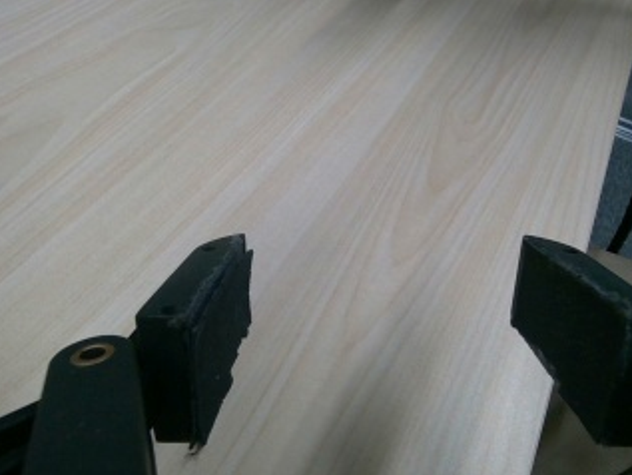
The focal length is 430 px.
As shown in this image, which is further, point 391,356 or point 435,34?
point 435,34

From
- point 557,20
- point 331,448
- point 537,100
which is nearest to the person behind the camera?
point 331,448

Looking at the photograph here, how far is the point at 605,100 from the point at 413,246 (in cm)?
15.6

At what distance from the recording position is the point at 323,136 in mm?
208

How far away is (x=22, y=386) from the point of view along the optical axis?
143 mm

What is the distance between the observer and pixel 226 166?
0.196 meters

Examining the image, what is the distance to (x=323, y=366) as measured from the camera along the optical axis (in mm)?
148

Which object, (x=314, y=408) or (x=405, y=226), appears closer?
(x=314, y=408)

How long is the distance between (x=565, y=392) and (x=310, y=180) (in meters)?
0.136

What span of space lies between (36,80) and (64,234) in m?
0.100

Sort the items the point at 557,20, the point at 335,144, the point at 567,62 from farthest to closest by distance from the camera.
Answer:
the point at 557,20, the point at 567,62, the point at 335,144

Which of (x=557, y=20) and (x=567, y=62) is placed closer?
(x=567, y=62)

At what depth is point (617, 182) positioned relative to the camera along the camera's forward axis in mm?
1043

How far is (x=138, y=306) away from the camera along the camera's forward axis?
0.159m

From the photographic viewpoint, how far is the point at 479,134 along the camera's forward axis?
0.696 feet

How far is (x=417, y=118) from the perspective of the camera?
0.712 feet

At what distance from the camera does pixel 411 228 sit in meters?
0.180

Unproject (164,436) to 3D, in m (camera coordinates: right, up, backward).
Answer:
(-0.025, -0.033, -0.073)

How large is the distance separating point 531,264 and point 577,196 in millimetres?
127

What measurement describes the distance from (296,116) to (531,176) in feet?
0.383

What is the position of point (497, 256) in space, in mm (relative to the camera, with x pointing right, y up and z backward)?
(74, -8, -173)

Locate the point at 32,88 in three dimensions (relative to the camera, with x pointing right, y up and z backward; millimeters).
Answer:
(-139, 73, -221)

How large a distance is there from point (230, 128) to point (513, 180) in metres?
0.136
